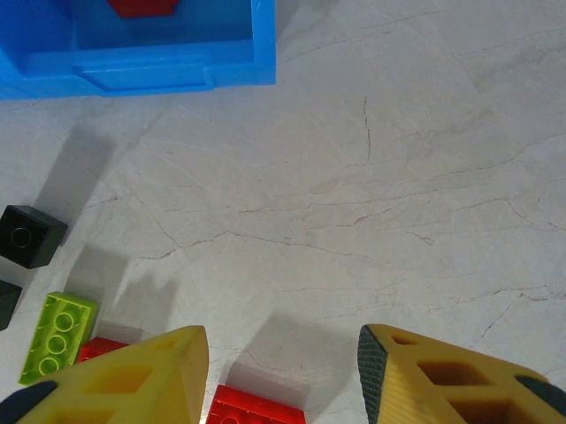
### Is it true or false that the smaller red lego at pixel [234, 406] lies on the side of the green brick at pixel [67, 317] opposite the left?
true

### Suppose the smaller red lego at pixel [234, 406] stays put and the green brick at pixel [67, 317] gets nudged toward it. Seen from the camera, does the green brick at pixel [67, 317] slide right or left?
right

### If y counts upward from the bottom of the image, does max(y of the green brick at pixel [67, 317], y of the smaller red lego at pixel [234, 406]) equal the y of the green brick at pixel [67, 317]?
yes

